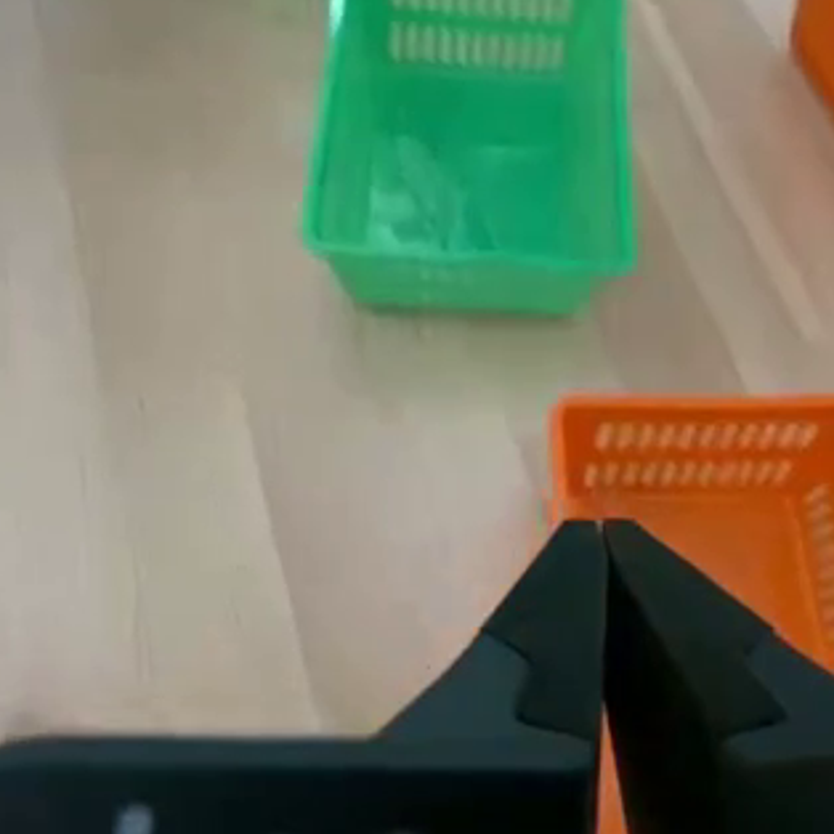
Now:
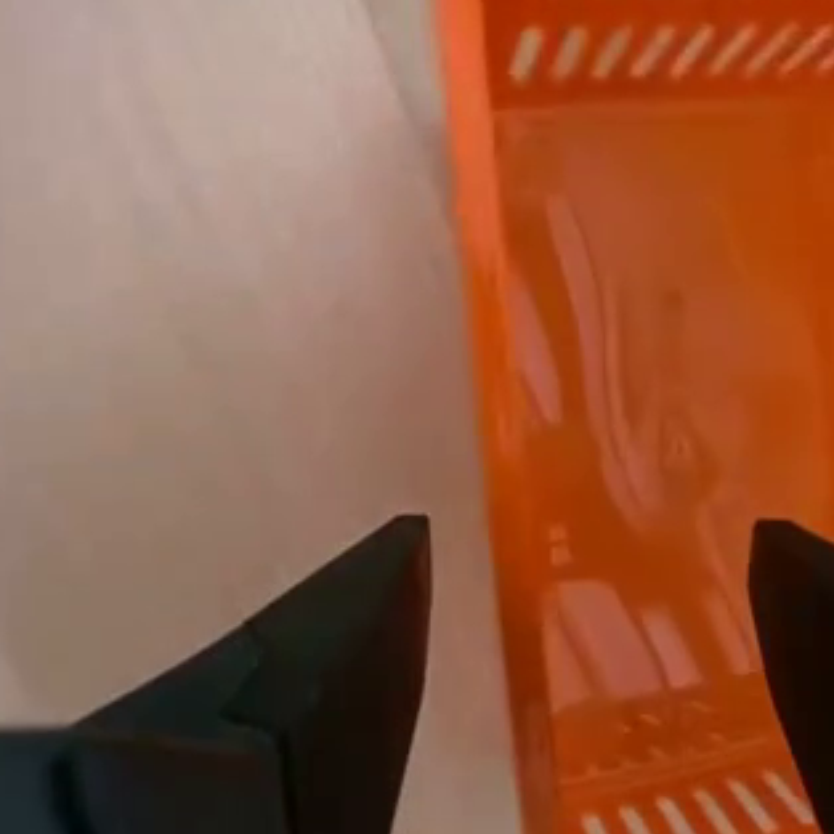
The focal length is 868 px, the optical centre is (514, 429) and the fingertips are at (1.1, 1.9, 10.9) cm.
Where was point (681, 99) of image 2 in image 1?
[671, 493]
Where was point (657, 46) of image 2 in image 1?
[651, 470]
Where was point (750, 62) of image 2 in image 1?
[700, 478]
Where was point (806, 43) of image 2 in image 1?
[724, 470]
